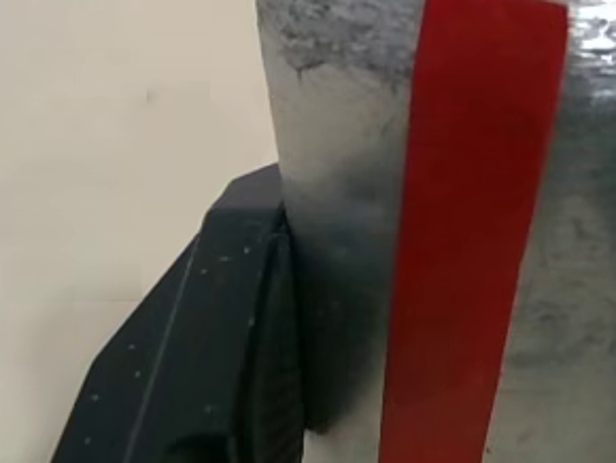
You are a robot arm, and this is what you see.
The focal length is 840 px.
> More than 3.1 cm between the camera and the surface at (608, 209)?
yes
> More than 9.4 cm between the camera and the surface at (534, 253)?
no
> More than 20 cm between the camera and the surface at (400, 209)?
no
